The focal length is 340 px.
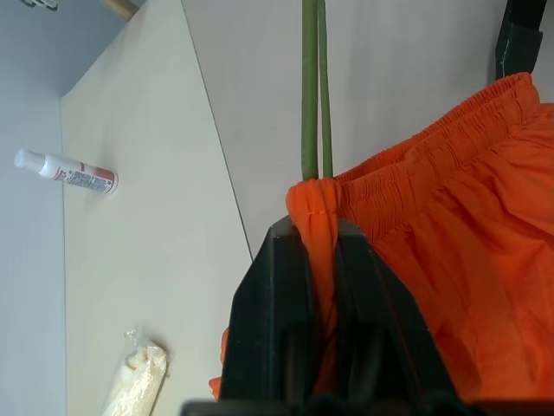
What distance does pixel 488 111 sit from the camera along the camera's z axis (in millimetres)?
149

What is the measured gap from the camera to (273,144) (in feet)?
1.216

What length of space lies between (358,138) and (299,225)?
25.0 centimetres

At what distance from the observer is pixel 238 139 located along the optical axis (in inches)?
15.88

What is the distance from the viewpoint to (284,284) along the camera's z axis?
0.064 m

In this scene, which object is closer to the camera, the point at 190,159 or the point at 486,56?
the point at 486,56

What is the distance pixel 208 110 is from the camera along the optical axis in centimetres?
44.6

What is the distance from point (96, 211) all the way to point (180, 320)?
0.278 meters

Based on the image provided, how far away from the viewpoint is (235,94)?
16.62 inches

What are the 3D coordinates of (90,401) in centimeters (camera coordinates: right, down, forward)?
(-25.3, 26.3, 45.5)

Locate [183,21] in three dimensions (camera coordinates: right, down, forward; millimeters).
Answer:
(-147, -290, 528)

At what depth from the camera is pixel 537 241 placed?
0.129 m

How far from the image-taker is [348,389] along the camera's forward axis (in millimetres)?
64

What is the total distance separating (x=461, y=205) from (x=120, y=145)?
0.548 m

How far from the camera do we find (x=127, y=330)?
44.4 centimetres

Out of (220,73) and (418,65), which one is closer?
(418,65)

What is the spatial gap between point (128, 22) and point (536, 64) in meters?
0.665

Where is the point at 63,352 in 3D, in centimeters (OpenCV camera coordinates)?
(-32.7, 22.1, 51.4)

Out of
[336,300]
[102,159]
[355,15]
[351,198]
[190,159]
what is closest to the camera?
[336,300]

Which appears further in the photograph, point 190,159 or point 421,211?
point 190,159

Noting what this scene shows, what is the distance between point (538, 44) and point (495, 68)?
0.091 ft

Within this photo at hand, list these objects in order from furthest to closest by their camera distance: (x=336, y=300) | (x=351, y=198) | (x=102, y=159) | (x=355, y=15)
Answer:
(x=102, y=159), (x=355, y=15), (x=351, y=198), (x=336, y=300)

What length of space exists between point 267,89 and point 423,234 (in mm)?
314
